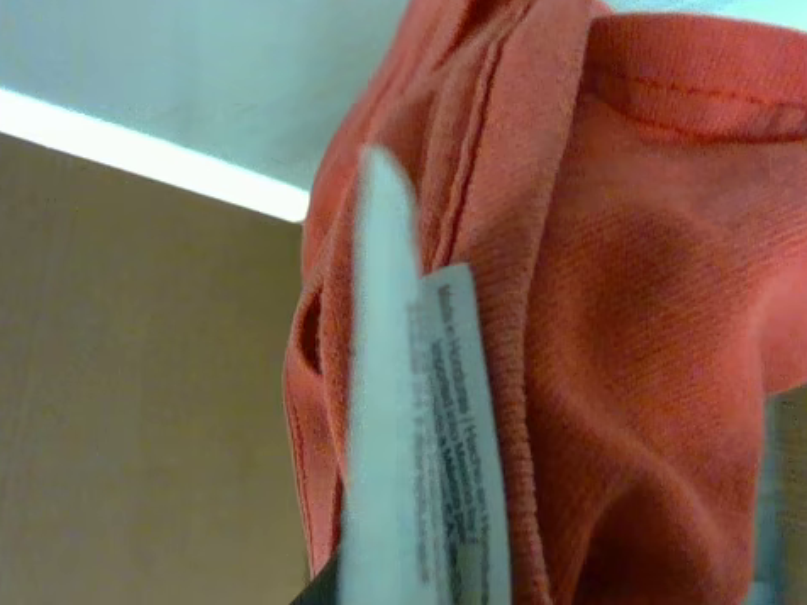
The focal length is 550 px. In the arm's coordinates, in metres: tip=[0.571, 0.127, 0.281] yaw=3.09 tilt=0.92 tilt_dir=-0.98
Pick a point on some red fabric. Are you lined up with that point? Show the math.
Red fabric: pixel (707, 183)
Where the gripper would land if it went straight down: (780, 454)
Error right in the picture: about 0.036 m (as if seen from straight overhead; perspective puts the point's pixel left of the landing spot)
Error up in the picture: about 0.059 m
Picture right, in the arm's axes = (cos(yaw), sin(yaw)) = (cos(3.09), sin(3.09)) = (-0.999, 0.052)
Picture up, in the arm's axes = (-sin(yaw), cos(yaw)) = (-0.052, -0.999)
Move = error right * picture right + error up * picture up = 0.036 * (-0.999, 0.052) + 0.059 * (-0.052, -0.999) = (-0.039, -0.057) m
Goal = tip + move = (0.571, 0.127) + (-0.039, -0.057) = (0.532, 0.070) m
Distance to move = sqrt((-0.039)^2 + (-0.057)^2) = 0.069 m
Lined up (within 0.02 m)? 0.069 >= 0.02, so no
